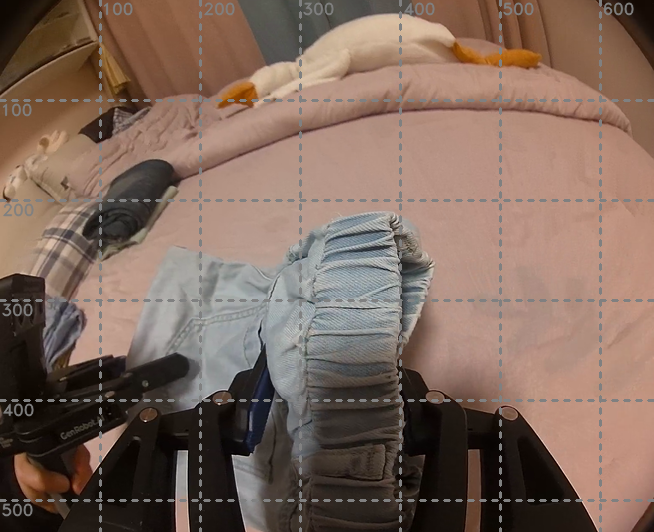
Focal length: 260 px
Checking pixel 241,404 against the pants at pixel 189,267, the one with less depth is pixel 241,404.
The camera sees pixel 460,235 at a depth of 19.1 cm.
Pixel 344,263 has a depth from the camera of 9.4 cm.
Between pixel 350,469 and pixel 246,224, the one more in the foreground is pixel 350,469.
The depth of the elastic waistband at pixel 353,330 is 8.4 cm.
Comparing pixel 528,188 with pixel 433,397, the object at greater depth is pixel 528,188.
